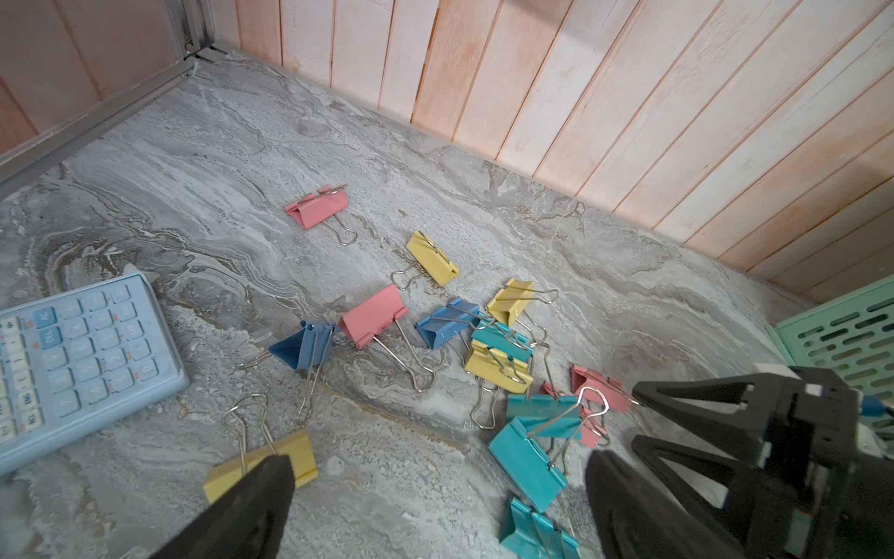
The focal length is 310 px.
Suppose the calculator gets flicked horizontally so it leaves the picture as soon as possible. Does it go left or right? left
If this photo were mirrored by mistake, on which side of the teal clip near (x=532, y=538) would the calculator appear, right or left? right
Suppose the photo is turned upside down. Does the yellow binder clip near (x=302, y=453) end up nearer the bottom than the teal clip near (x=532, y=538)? yes
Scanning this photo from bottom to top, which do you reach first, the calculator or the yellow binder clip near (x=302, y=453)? the yellow binder clip
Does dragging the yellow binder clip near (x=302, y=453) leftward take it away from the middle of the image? yes
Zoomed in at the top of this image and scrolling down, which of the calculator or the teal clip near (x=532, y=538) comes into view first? the calculator
